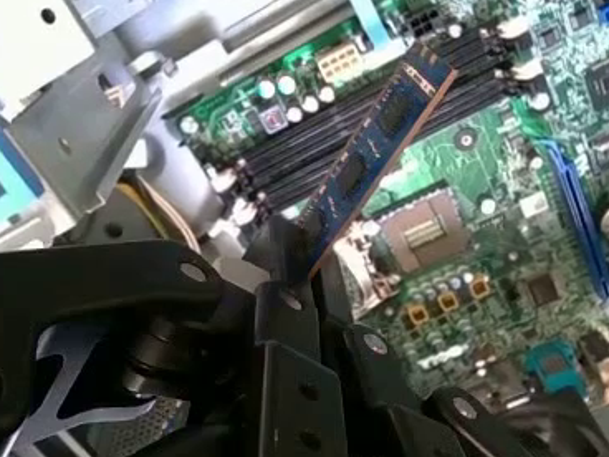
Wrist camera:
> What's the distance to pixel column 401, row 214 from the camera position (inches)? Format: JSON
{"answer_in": 13.9}
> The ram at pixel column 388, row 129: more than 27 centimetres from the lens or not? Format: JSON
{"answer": false}
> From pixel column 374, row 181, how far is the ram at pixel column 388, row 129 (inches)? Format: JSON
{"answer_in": 0.4}
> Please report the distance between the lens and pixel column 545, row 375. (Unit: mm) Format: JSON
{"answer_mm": 381}
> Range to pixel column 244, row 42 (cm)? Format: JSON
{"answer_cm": 32.4}
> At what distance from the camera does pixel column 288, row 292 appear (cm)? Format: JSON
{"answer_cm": 12.3}
